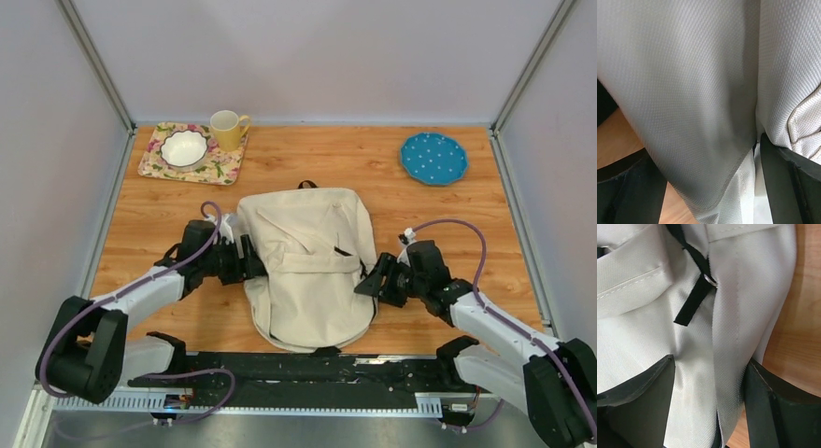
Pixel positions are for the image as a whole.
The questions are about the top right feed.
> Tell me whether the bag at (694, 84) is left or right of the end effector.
I'd say left.
